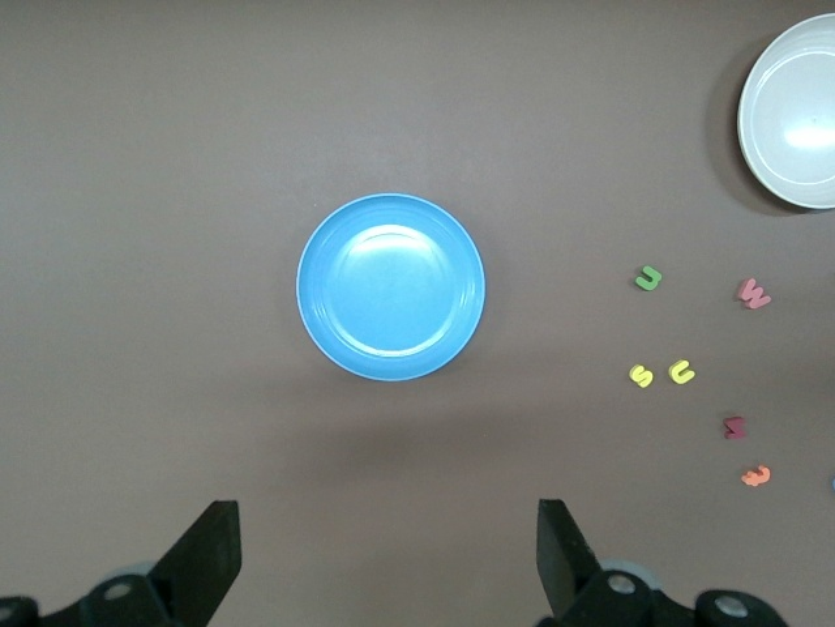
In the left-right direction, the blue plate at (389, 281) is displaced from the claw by 2.5 cm to the left.
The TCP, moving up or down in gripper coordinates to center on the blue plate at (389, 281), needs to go 6.9 cm up.
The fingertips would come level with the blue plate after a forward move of 39.2 cm.
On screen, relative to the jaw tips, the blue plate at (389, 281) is higher.
